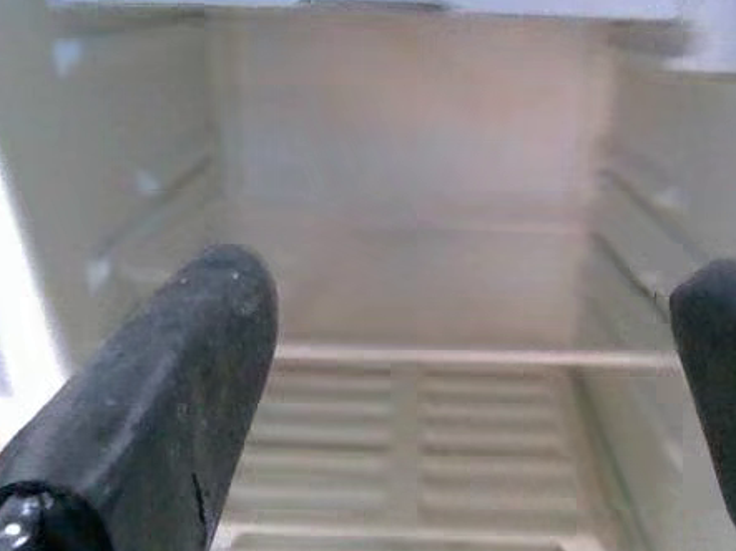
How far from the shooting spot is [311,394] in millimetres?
604

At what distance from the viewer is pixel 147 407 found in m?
0.064

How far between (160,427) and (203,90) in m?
0.518

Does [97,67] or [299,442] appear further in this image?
[299,442]

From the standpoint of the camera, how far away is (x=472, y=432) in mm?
560

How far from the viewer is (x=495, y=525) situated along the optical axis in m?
0.474

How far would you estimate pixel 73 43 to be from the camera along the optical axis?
350 mm

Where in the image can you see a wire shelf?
(432, 359)

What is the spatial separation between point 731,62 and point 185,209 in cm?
37.9

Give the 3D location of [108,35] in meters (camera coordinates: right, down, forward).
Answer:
(-0.144, -0.135, 0.382)

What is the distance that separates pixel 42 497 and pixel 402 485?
1.556ft

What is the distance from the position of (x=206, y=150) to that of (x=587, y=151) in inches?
12.79

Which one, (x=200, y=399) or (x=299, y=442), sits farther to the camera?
(x=299, y=442)

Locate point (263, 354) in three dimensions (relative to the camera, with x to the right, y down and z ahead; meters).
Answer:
(-0.015, 0.011, 0.096)

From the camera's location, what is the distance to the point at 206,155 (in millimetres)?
557

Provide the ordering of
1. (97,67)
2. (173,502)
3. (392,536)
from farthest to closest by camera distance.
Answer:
1. (392,536)
2. (97,67)
3. (173,502)

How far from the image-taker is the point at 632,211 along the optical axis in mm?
526

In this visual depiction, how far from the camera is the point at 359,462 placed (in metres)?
0.530
